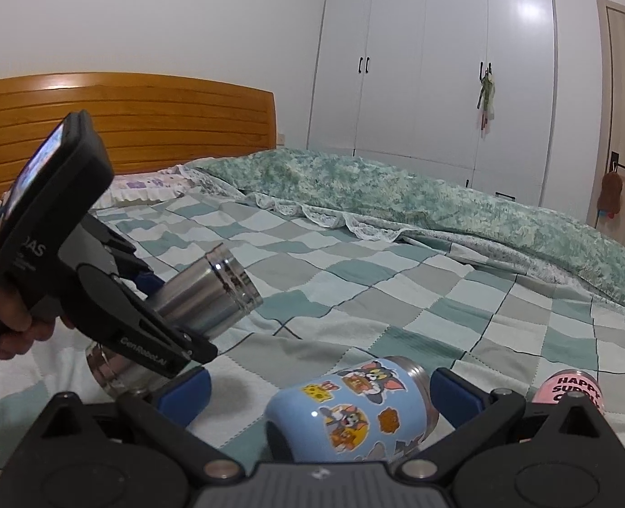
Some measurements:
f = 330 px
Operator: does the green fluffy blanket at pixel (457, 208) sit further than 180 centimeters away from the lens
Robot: no
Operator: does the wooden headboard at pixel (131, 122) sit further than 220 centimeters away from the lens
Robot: no
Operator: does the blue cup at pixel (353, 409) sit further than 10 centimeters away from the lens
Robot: yes
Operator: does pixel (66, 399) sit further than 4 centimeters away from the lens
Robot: yes
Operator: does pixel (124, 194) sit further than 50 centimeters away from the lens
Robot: yes
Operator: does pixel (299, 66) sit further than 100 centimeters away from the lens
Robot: yes
